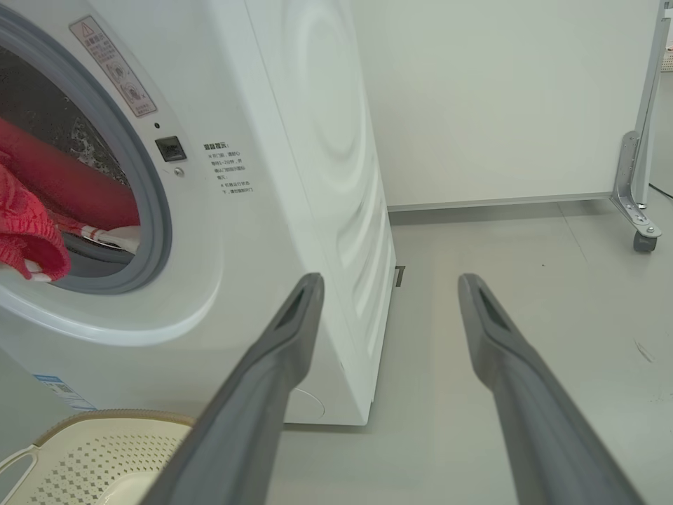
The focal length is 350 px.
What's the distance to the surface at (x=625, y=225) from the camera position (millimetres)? I'd say 771 millimetres.
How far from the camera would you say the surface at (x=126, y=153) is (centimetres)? 32.0 centimetres.
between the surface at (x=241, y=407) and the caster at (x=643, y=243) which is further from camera The caster at (x=643, y=243) is further away.
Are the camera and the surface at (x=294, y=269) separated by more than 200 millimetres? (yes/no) Yes.
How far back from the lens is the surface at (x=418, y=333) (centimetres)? The depth is 66.0 centimetres.
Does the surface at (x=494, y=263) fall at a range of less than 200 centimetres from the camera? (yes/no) Yes.
